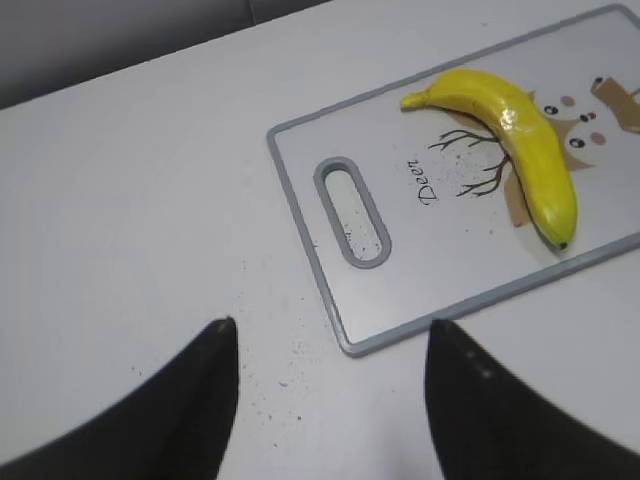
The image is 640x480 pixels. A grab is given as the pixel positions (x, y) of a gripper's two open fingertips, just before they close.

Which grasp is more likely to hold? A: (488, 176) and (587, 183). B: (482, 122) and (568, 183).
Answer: A

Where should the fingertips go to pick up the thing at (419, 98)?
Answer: [[482, 164], [550, 117]]

